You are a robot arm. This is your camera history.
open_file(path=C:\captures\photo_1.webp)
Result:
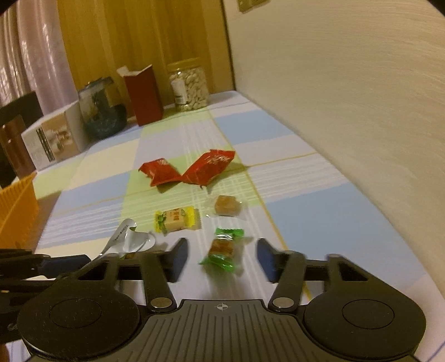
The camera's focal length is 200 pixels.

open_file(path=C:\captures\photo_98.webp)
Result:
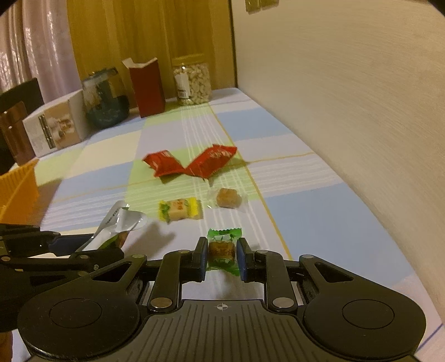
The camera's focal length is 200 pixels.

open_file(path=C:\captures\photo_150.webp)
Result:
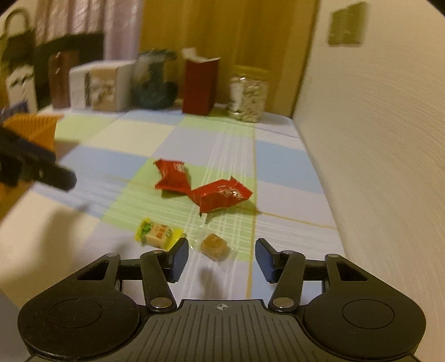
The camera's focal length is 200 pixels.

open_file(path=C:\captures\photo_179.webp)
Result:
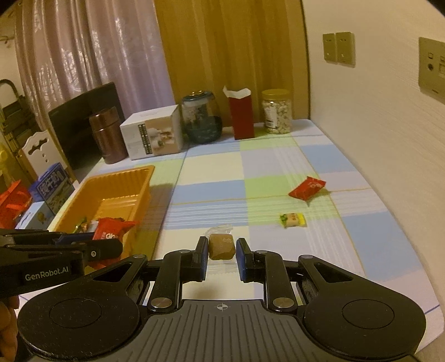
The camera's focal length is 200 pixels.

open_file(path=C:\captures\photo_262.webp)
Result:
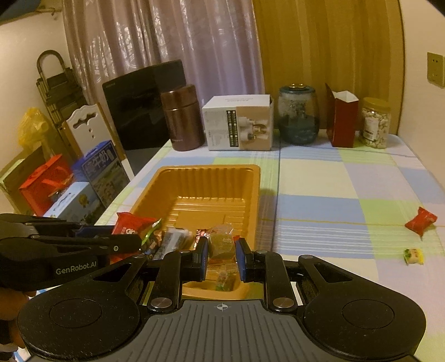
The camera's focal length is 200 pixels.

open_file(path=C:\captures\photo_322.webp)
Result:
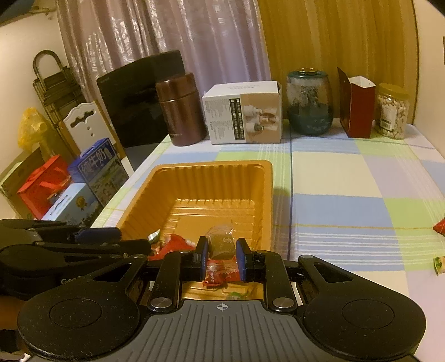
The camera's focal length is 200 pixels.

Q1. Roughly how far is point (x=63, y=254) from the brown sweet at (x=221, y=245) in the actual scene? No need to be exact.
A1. 10 cm

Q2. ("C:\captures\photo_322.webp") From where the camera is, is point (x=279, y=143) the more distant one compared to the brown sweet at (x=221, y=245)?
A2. yes

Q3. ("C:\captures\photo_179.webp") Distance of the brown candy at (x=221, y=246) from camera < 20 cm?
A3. yes

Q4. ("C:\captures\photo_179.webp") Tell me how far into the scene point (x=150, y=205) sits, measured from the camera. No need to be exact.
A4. 46 cm

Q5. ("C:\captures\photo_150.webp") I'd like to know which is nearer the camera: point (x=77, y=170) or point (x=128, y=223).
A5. point (x=128, y=223)

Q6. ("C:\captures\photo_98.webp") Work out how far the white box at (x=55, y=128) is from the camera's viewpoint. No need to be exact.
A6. 42 cm

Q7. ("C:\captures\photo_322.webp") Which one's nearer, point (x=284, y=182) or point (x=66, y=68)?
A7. point (x=284, y=182)

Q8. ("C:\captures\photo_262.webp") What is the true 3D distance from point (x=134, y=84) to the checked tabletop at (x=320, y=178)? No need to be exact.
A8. 79 cm

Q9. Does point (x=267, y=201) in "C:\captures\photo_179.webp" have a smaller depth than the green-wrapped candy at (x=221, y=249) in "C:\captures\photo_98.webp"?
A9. no

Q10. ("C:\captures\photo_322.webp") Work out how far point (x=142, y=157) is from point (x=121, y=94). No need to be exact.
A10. 32 cm

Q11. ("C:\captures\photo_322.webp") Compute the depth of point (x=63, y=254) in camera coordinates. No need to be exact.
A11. 10 cm

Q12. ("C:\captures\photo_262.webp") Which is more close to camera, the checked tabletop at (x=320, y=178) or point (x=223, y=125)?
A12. the checked tabletop at (x=320, y=178)

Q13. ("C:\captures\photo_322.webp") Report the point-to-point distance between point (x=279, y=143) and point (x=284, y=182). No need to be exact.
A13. 16 cm

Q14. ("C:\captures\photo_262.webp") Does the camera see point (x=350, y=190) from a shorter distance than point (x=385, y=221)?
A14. no

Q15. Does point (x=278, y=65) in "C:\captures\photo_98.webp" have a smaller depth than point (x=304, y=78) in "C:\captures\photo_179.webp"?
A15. yes

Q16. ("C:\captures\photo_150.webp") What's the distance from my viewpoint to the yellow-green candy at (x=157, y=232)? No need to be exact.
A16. 20 cm

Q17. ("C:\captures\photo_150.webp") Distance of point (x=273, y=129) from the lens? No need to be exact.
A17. 49 cm

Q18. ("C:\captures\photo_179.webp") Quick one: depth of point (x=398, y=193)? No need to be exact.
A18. 29 cm

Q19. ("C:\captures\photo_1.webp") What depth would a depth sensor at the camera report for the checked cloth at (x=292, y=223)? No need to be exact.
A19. 20 cm

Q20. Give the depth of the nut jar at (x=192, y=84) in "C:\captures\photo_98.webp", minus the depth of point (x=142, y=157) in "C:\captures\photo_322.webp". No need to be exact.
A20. -45 cm

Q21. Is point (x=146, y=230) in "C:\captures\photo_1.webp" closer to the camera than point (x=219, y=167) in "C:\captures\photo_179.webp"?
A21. yes

